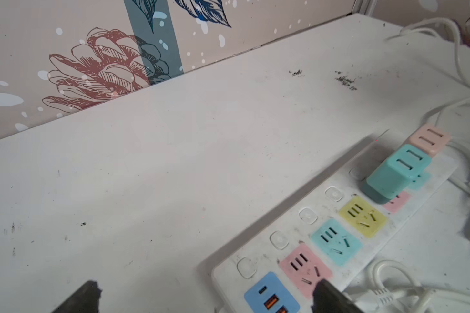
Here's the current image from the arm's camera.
Pushing the white power strip in a straight line until it touches the teal plug @ (393, 175): which way does the white power strip travel in the camera's view, left or right?
Options: left | right
-> right
To keep a tool well away from the teal plug @ (393, 175), on which side of the white power strip should it wait, right or left in the image?
Options: right | left
-> left
A stop to keep the pink plug @ (429, 139) from being shoved away by the gripper should go on which side of the pink plug @ (429, 139), right or left, in the camera's view?
Options: right | left
-> right
A scan reads the image's pixels row by row starting from the top. Which does it reach first, the white power strip or the pink plug @ (429, 139)?
Options: the pink plug | the white power strip
-> the pink plug
